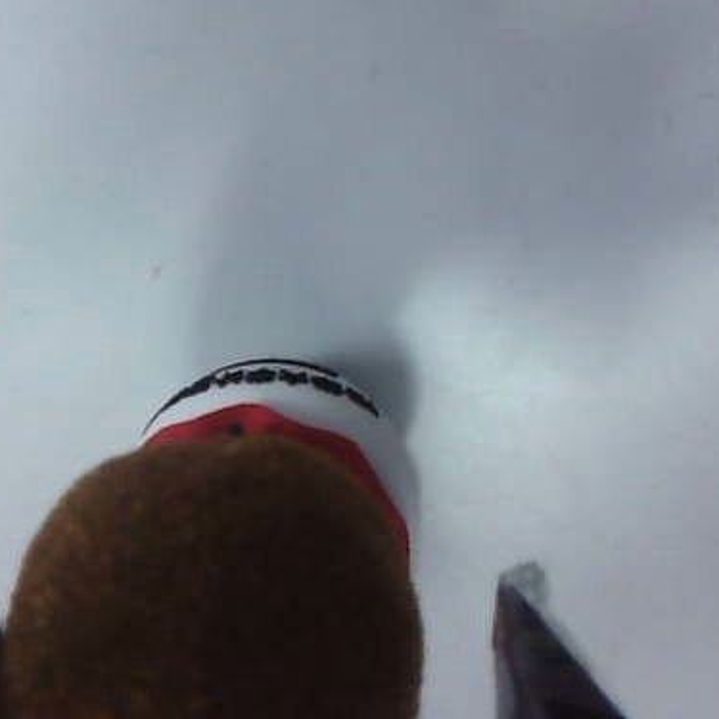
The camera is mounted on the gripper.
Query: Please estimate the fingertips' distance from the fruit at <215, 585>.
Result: Estimated at 0.015 metres.
